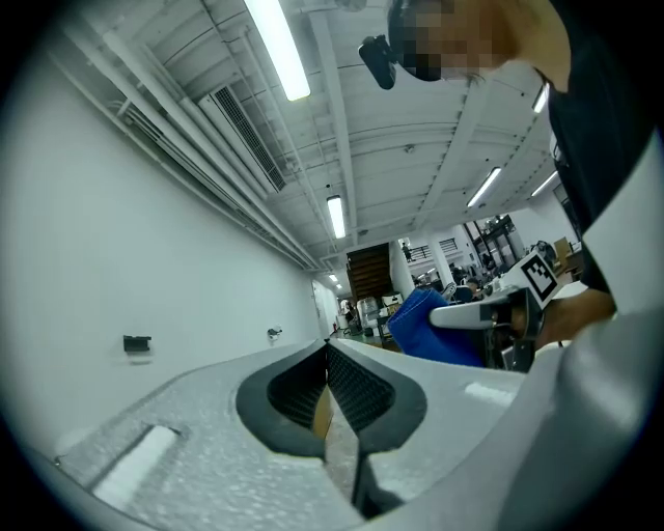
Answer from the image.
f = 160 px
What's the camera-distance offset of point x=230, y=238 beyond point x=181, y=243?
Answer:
Around 0.76m.
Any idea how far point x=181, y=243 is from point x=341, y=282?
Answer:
Around 4.31m.
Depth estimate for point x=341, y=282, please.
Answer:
Around 4.95m.
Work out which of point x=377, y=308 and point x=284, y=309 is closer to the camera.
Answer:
Point x=284, y=309.
